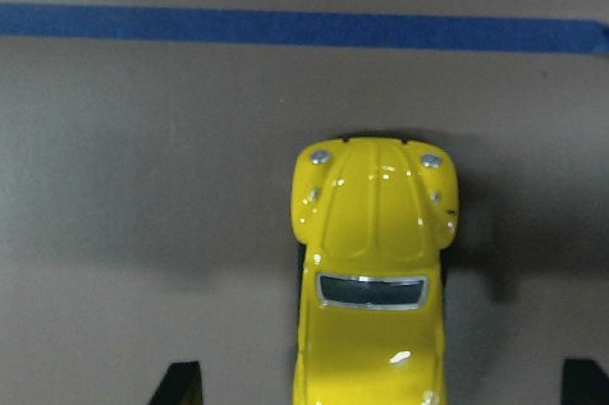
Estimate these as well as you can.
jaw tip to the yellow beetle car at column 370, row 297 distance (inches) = 0.8
